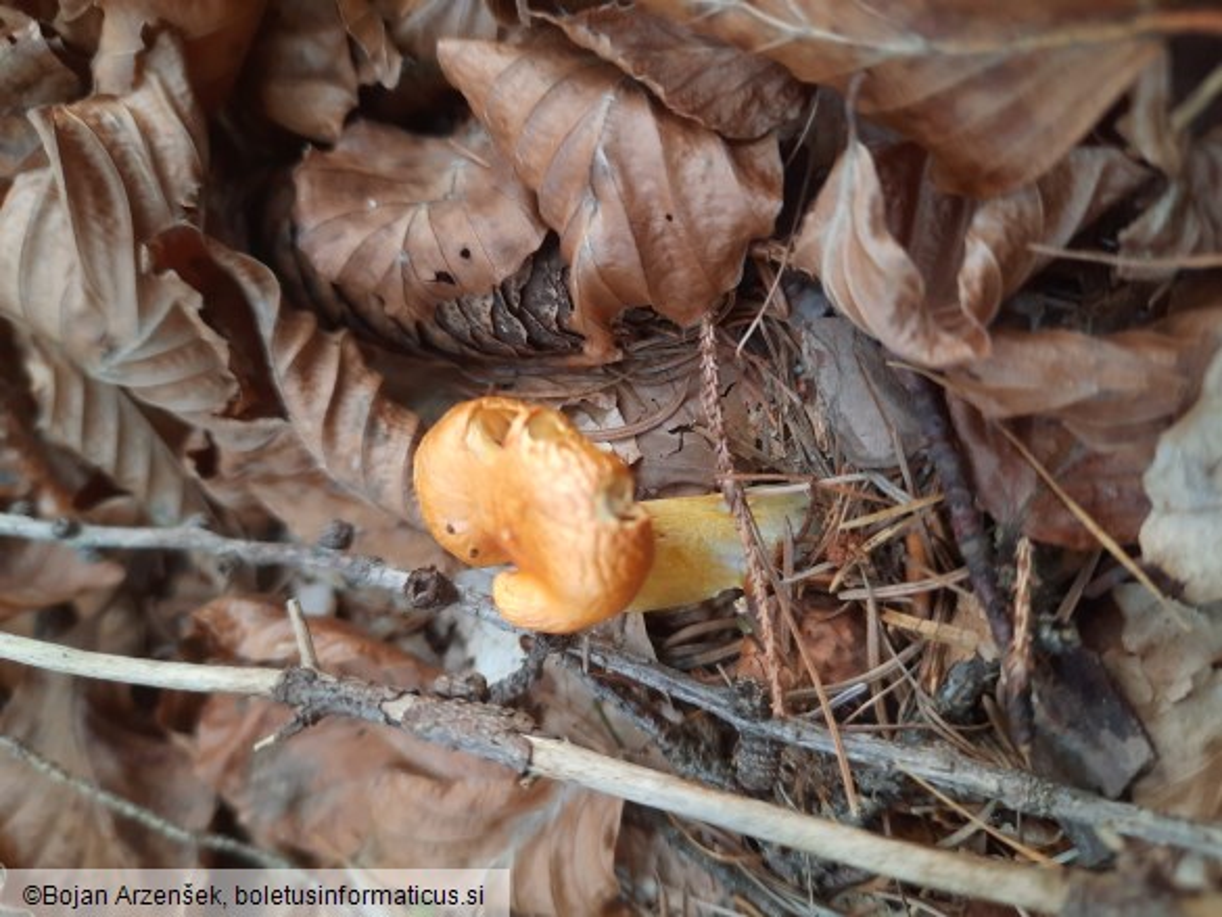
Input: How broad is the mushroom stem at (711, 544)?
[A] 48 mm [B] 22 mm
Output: [B]
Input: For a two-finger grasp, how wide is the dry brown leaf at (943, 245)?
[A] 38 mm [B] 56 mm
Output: [A]
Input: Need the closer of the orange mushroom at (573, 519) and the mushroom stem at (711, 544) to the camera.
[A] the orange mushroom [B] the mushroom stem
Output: [A]
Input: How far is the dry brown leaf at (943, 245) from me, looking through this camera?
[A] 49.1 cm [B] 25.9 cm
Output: [B]
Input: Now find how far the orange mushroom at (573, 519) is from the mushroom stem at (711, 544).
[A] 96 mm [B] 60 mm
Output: [B]
